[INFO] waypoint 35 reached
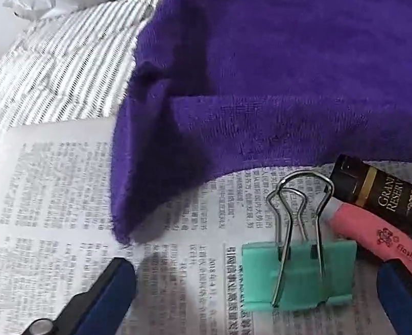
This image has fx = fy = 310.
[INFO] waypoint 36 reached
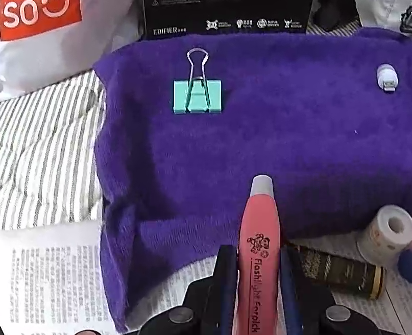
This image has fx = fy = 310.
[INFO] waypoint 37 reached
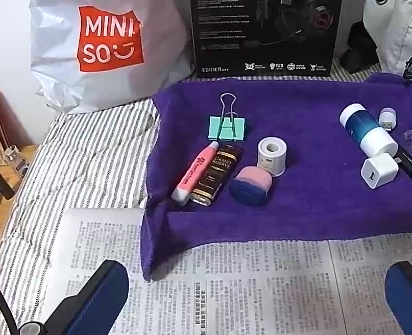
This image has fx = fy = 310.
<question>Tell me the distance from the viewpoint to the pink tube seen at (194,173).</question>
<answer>About 31.9 centimetres.</answer>
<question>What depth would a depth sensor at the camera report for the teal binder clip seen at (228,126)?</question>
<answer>It's roughly 36.1 centimetres from the lens.</answer>
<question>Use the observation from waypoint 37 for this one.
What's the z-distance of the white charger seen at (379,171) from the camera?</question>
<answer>It's about 27.7 centimetres away.</answer>
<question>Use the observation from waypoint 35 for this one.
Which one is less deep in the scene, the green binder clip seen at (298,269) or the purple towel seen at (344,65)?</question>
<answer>The green binder clip is the nearer one.</answer>
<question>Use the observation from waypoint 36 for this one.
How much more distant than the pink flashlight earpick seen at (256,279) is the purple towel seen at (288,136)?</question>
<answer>Close to 14.0 centimetres.</answer>
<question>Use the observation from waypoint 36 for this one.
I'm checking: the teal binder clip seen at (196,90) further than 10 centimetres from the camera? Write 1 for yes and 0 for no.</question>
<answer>1</answer>
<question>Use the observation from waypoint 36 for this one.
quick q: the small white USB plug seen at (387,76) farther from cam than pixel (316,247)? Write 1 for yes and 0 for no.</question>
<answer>1</answer>
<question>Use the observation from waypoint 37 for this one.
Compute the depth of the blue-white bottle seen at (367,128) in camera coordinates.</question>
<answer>30.9 centimetres from the camera.</answer>
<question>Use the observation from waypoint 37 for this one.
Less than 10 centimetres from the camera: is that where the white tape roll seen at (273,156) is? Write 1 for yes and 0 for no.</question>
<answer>0</answer>
